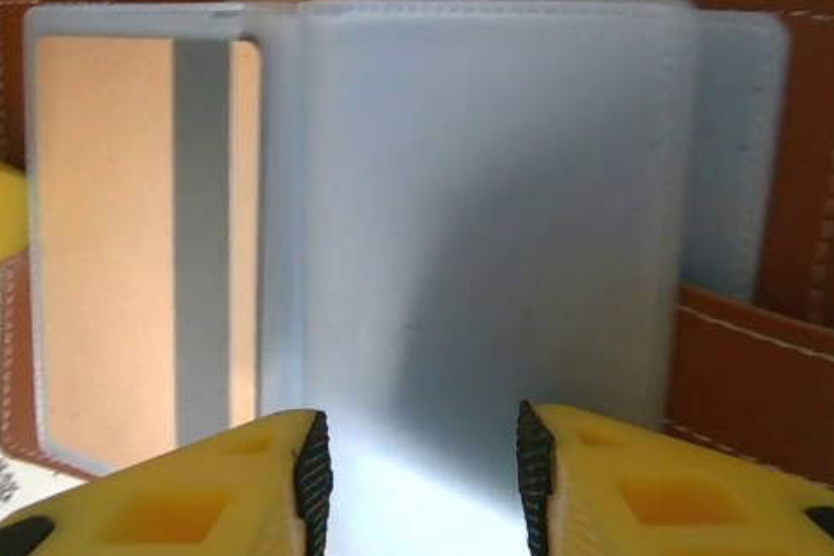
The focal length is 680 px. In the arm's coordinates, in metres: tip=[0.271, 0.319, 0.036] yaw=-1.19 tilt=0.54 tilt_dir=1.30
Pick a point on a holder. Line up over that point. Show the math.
Holder: pixel (824, 183)
Going straight down, the gripper lands at: (451, 409)
Offset right in the picture: about 0.049 m
Offset up in the picture: about 0.035 m
Picture right, in the arm's axes = (cos(yaw), sin(yaw)) = (cos(-1.19), sin(-1.19)) = (0.372, -0.928)
Picture up, in the arm's axes = (-sin(yaw), cos(yaw)) = (0.928, 0.372)
Move = offset right * picture right + offset up * picture up = 0.049 * (0.372, -0.928) + 0.035 * (0.928, 0.372) = (0.051, -0.032) m
Goal = tip + move = (0.271, 0.319) + (0.051, -0.032) = (0.322, 0.287) m
Length of the move = sqrt(0.051^2 + (-0.032)^2) = 0.060 m
Lined up already (within 0.02 m)? 0.060 >= 0.02, so no
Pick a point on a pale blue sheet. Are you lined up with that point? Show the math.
Pale blue sheet: pixel (479, 251)
Going straight down, the gripper lands at: (451, 409)
Offset right in the picture: about 0.006 m
Offset up in the picture: about 0.025 m
Picture right, in the arm's axes = (cos(yaw), sin(yaw)) = (cos(-1.19), sin(-1.19)) = (0.372, -0.928)
Picture up, in the arm's axes = (-sin(yaw), cos(yaw)) = (0.928, 0.372)
Move = offset right * picture right + offset up * picture up = 0.006 * (0.372, -0.928) + 0.025 * (0.928, 0.372) = (0.025, 0.004) m
Goal = tip + move = (0.271, 0.319) + (0.025, 0.004) = (0.296, 0.323) m
Length of the move = sqrt(0.025^2 + 0.004^2) = 0.025 m
Lined up (within 0.02 m)? 0.025 >= 0.02, so no
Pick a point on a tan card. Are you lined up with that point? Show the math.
Tan card: pixel (107, 233)
Going straight down, the gripper lands at: (451, 409)
Offset right in the picture: about -0.071 m
Offset up in the picture: about 0.022 m
Picture right, in the arm's axes = (cos(yaw), sin(yaw)) = (cos(-1.19), sin(-1.19)) = (0.372, -0.928)
Picture up, in the arm's axes = (-sin(yaw), cos(yaw)) = (0.928, 0.372)
Move = offset right * picture right + offset up * picture up = -0.071 * (0.372, -0.928) + 0.022 * (0.928, 0.372) = (-0.006, 0.074) m
Goal = tip + move = (0.271, 0.319) + (-0.006, 0.074) = (0.265, 0.393) m
Length of the move = sqrt((-0.006)^2 + 0.074^2) = 0.074 m
Lined up (within 0.02 m)? 0.074 >= 0.02, so no
